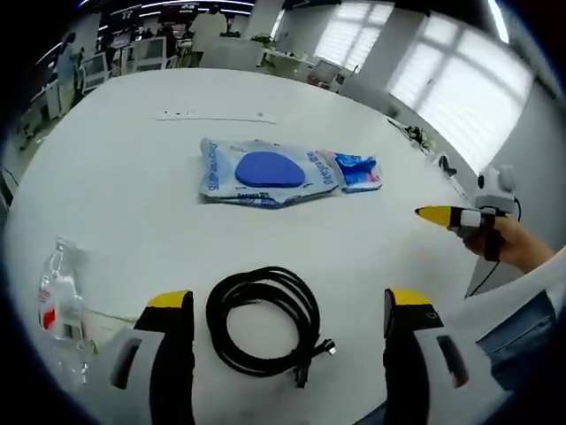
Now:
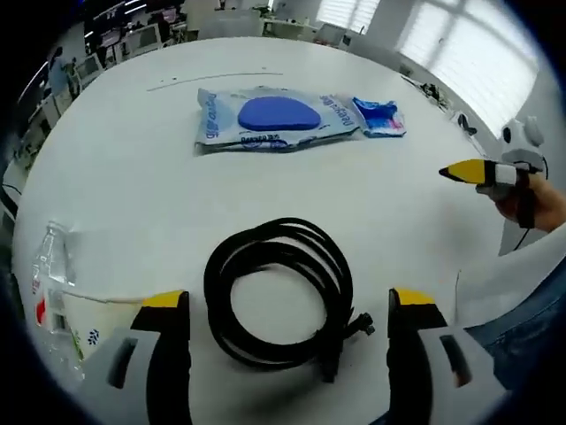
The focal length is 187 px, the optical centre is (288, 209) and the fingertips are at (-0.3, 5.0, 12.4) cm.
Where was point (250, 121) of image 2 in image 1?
[246, 178]
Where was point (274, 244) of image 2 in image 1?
[261, 285]
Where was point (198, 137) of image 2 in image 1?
[201, 187]
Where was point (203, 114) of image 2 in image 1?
[206, 164]
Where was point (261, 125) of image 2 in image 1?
[254, 182]
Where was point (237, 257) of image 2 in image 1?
[233, 293]
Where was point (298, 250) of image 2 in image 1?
[279, 290]
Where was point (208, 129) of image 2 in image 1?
[210, 181]
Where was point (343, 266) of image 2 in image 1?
[313, 303]
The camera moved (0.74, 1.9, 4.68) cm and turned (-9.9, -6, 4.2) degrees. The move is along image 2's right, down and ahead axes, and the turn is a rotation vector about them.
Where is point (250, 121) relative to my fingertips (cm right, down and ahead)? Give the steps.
In image 1: (246, 178)
Lens distortion: too large to triangulate
Estimated depth: about 19.7 cm
Right of the camera: about -4.4 cm
Down from the camera: about -10.3 cm
Offset = (right, down, depth) - fingertips = (-4.4, -10.3, 19.7) - (-0.3, 5.0, 12.4) = (-4.1, -15.3, 7.3) cm
Between the fingers? no
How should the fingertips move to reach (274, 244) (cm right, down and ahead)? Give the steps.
In image 1: (261, 285)
Lens distortion: too large to triangulate
Estimated depth: about 13.8 cm
Right of the camera = (x - centre x) * depth / focal length = (274 - 288) * 13.8 / 187 = -1.0 cm
Down from the camera = (y - centre y) * depth / focal length = (244 - 209) * 13.8 / 187 = 2.6 cm
Offset = (right, down, depth) - fingertips = (-1.0, 2.6, 13.8) - (-0.3, 5.0, 12.4) = (-0.7, -2.4, 1.4) cm
Between the fingers? no
